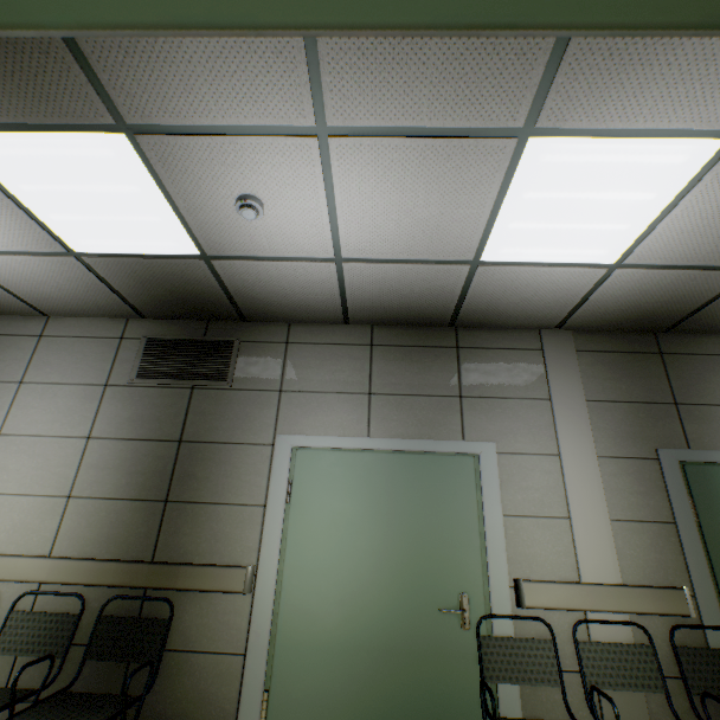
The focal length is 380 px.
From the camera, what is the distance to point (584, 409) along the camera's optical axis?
3.28 metres

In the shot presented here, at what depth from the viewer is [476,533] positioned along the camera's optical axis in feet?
9.57

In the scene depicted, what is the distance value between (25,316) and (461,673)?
4981 millimetres

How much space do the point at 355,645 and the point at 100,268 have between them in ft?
11.3

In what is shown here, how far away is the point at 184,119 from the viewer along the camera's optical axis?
1865 mm

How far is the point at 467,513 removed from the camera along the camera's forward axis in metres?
2.98

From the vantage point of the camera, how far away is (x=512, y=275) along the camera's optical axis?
2864mm

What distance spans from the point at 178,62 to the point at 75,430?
10.2ft

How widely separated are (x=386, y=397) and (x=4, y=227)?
3.08 m

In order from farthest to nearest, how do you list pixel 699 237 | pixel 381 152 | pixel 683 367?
pixel 683 367 > pixel 699 237 > pixel 381 152

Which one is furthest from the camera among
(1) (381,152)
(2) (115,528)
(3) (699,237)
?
(2) (115,528)

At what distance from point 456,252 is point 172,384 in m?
2.73

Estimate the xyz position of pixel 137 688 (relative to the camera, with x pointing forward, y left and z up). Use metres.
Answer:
(2.63, 1.52, -2.26)

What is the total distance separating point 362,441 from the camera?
10.6 ft

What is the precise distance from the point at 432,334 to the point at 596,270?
1.42m

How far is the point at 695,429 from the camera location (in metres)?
3.21

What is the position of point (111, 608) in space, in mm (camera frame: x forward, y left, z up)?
(2829, 1830, -1833)

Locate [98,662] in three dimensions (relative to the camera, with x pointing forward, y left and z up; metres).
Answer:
(2.70, 1.84, -2.13)

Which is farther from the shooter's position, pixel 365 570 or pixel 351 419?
pixel 351 419

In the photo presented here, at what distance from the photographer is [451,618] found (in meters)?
2.70

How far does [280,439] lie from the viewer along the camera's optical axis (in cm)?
326

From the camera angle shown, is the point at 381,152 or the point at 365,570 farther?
the point at 365,570

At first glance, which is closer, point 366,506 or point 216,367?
point 366,506
